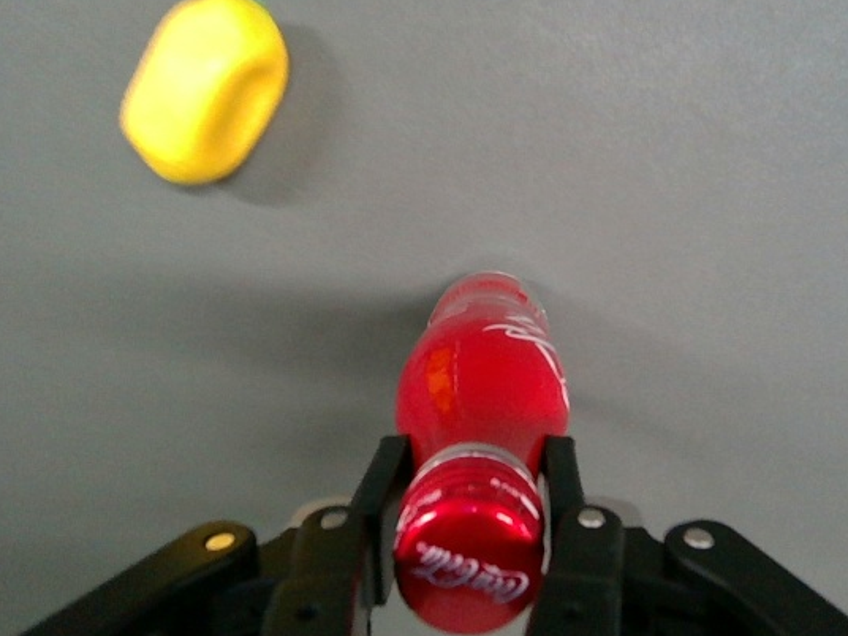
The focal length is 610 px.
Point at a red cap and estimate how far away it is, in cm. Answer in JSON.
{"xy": [470, 546], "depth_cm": 9.9}
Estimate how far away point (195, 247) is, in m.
0.285
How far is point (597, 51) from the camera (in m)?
0.278
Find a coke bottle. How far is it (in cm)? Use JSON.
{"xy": [480, 388], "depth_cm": 13.9}
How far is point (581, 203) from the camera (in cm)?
29.0
